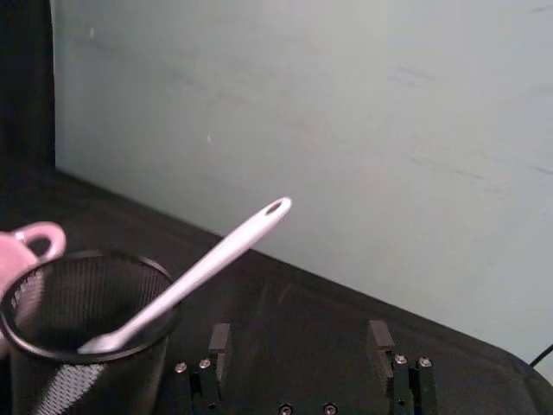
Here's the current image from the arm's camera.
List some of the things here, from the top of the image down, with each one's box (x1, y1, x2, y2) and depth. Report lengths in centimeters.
1. white plastic spoon: [35, 197, 292, 415]; 16.0 cm
2. black mesh cup: [0, 252, 177, 415]; 21.4 cm

